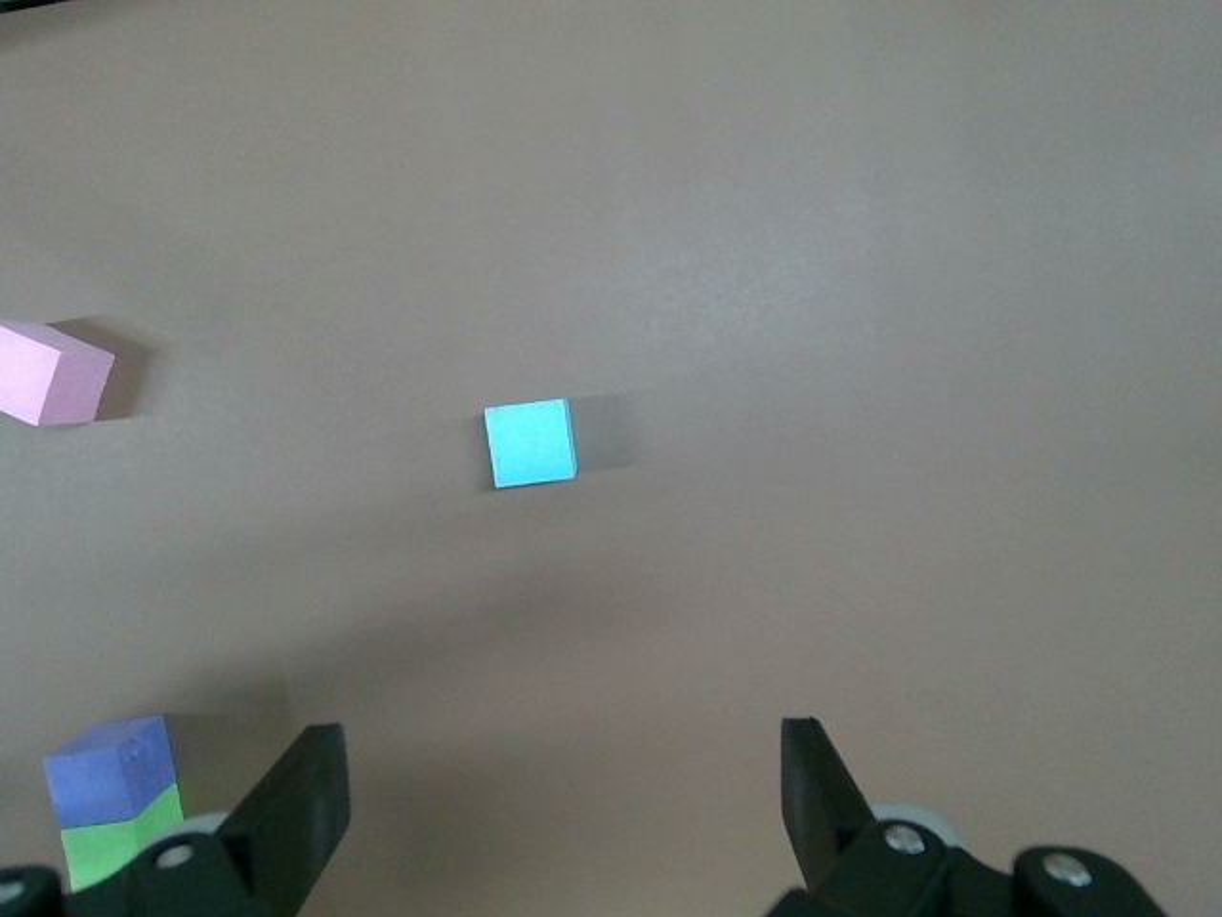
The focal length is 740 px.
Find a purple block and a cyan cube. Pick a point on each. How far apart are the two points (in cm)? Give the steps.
Purple block: at (52, 373), depth ≈ 54.5 cm
Cyan cube: at (531, 449), depth ≈ 54.4 cm
Offset across the image ≈ 36.2 cm
Depth offset = 54.5 − 54.4 = 0.1 cm
Distance = √(offset across the image² + depth offset²) = √(36.2² + 0.1²) = 36.2 cm
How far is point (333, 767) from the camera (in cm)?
14.5
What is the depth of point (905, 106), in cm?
57.4
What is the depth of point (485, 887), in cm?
64.7
